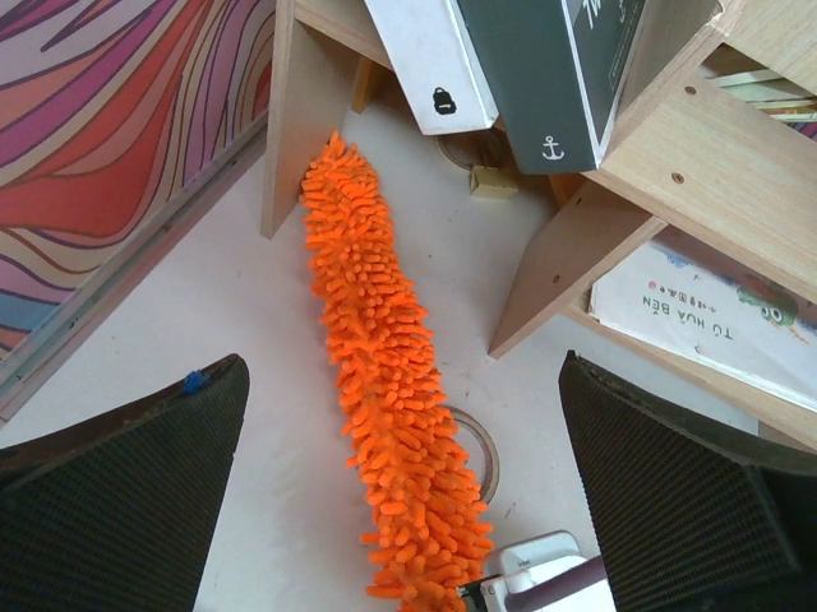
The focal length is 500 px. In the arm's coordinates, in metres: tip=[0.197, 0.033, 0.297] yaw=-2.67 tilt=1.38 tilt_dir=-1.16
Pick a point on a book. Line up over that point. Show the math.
Book: at (554, 56)
Where the gripper would land: (300, 494)
Error right in the image ≈ 0.057 m
Error up in the image ≈ 0.132 m
Image right, in the arm's axes = (cos(yaw), sin(yaw)) = (cos(-2.67), sin(-2.67)) = (-0.891, -0.454)
Image up, in the arm's axes = (-sin(yaw), cos(yaw)) = (0.454, -0.891)
Move = error right × image right + error up × image up = 0.057 × (-0.891, -0.454) + 0.132 × (0.454, -0.891) = (0.009, -0.143) m
Target = tip + move = (0.197, 0.033) + (0.009, -0.143) = (0.206, -0.110) m
Distance to move = √(0.009² + (-0.143)²) = 0.143 m
Lined up before moving (within 0.02 m)? 0.143 ≥ 0.02, so no
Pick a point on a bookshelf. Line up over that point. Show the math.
Bookshelf: at (698, 162)
Where the gripper would land: (300, 494)
Error right in the image ≈ 0.206 m
Error up in the image ≈ 0.173 m
Image right, in the arm's axes = (cos(yaw), sin(yaw)) = (cos(-2.67), sin(-2.67)) = (-0.891, -0.454)
Image up, in the arm's axes = (-sin(yaw), cos(yaw)) = (0.454, -0.891)
Move = error right × image right + error up × image up = 0.206 × (-0.891, -0.454) + 0.173 × (0.454, -0.891) = (-0.105, -0.248) m
Target = tip + move = (0.197, 0.033) + (-0.105, -0.248) = (0.092, -0.215) m
Distance to move = √((-0.105)² + (-0.248)²) = 0.269 m
Lined up before moving (within 0.02 m)? 0.269 ≥ 0.02, so no
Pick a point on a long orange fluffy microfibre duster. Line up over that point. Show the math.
Long orange fluffy microfibre duster: at (410, 462)
Where the gripper would land: (300, 494)
Error right in the image ≈ 0.065 m
Error up in the image ≈ 0.013 m
Image right, in the arm's axes = (cos(yaw), sin(yaw)) = (cos(-2.67), sin(-2.67)) = (-0.891, -0.454)
Image up, in the arm's axes = (-sin(yaw), cos(yaw)) = (0.454, -0.891)
Move = error right × image right + error up × image up = 0.065 × (-0.891, -0.454) + 0.013 × (0.454, -0.891) = (-0.052, -0.041) m
Target = tip + move = (0.197, 0.033) + (-0.052, -0.041) = (0.145, -0.008) m
Distance to move = √((-0.052)² + (-0.041)²) = 0.066 m
Lined up before moving (within 0.02 m)? 0.066 ≥ 0.02, so no
